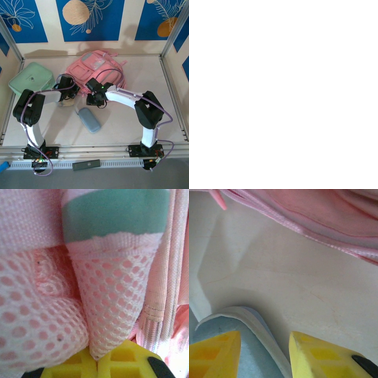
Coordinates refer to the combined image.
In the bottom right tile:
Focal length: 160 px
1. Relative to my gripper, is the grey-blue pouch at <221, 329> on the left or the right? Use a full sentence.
The lateral correction needed for the grey-blue pouch at <221, 329> is to the left.
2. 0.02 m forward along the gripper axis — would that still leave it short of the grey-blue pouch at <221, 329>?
Yep.
